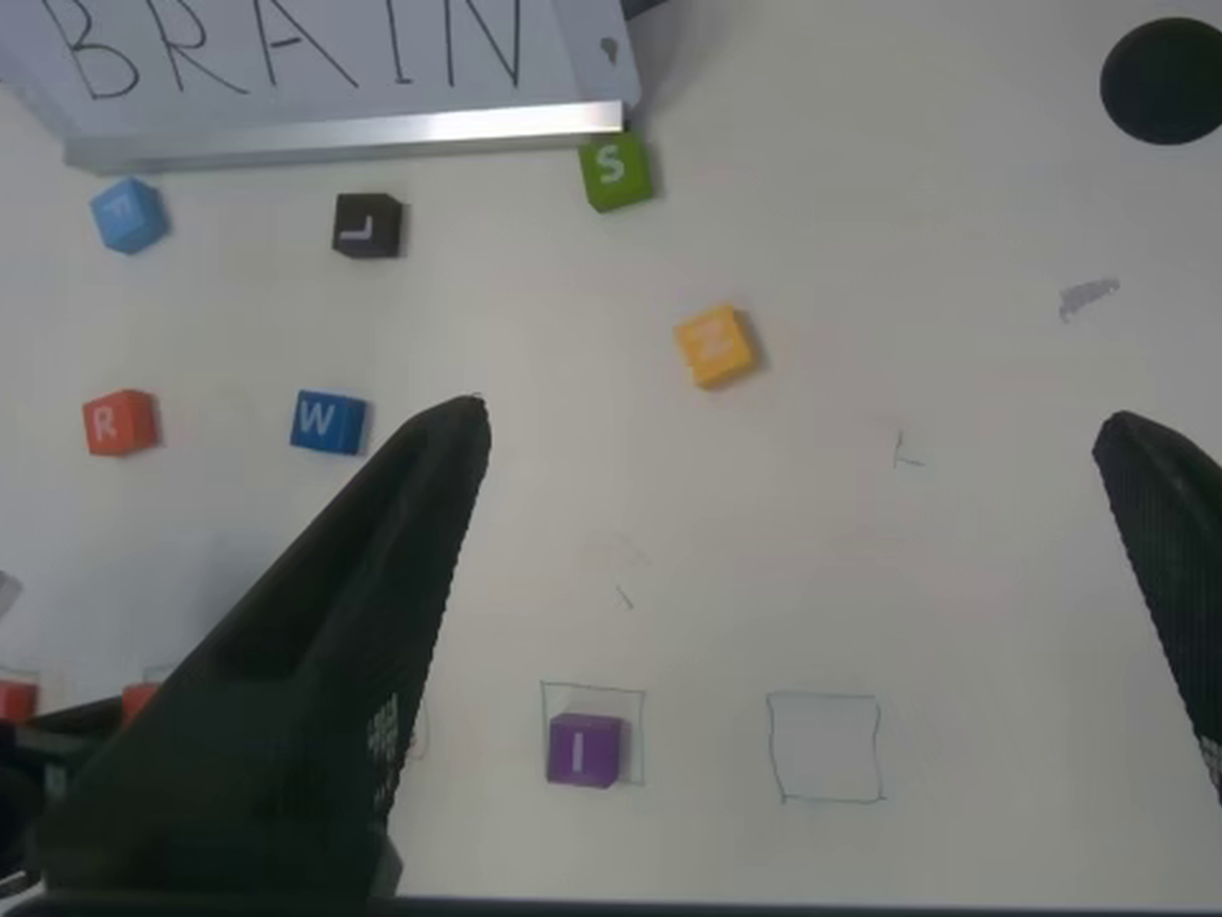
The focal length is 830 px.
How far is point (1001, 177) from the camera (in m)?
0.38
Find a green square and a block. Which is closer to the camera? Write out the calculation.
Green square: at (617, 177), depth ≈ 39.5 cm
Block: at (131, 215), depth ≈ 44.8 cm
Comparison: 39.5 < 44.8
Closer to the camera: green square
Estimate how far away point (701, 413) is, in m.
0.40
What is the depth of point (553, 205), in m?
0.42
